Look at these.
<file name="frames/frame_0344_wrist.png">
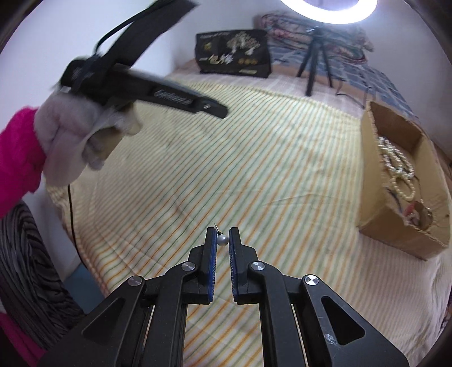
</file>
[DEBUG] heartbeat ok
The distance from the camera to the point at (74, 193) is 0.25 metres.
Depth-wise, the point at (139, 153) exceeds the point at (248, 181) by 0.06 metres.
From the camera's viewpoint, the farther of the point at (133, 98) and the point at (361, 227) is the point at (361, 227).
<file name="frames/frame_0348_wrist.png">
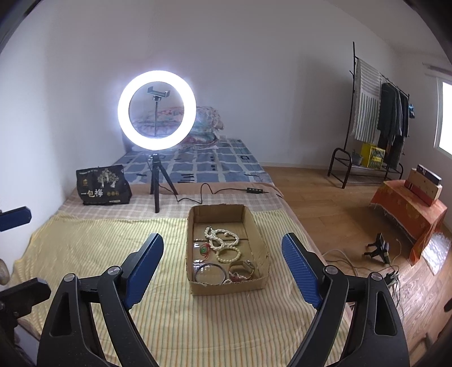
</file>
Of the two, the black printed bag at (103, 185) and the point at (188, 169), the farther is the point at (188, 169).
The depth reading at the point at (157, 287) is 0.32 metres.
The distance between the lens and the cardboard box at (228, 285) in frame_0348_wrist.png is 0.29 metres.
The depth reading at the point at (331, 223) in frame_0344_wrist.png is 0.17 metres.
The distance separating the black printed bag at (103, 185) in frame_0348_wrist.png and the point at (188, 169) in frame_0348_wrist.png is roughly 0.50 metres.
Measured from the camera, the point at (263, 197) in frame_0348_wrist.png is 0.69 metres away.
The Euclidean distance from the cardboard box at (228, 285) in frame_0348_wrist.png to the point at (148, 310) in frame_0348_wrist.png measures 0.18 metres.
